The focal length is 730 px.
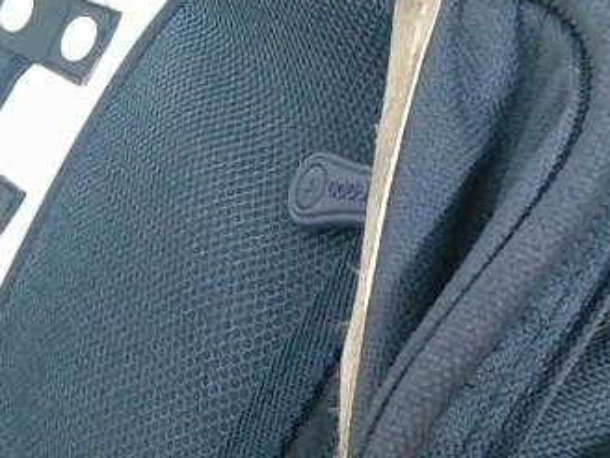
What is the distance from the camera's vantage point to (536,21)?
0.099 meters

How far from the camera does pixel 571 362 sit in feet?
0.312

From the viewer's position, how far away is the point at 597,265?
96mm

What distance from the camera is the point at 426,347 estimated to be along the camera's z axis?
78 millimetres

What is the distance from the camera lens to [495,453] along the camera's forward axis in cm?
9.5

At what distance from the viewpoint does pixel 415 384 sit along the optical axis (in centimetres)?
7.6

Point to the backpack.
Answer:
(116, 358)
